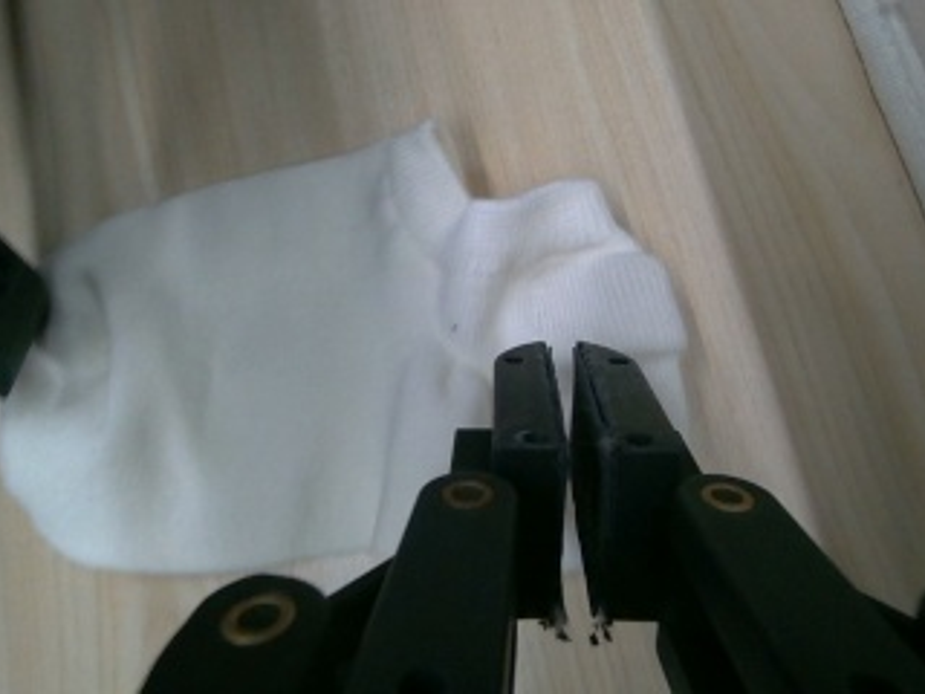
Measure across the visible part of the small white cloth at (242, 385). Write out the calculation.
Physical size ≈ 12.6 cm
Opposite edges: (1, 454), (659, 266)
Size in the image = √((659 − 1)² + (454 − 266)²) = 684 px
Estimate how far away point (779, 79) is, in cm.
13.2
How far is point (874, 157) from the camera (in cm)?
12.8
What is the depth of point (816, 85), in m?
0.13
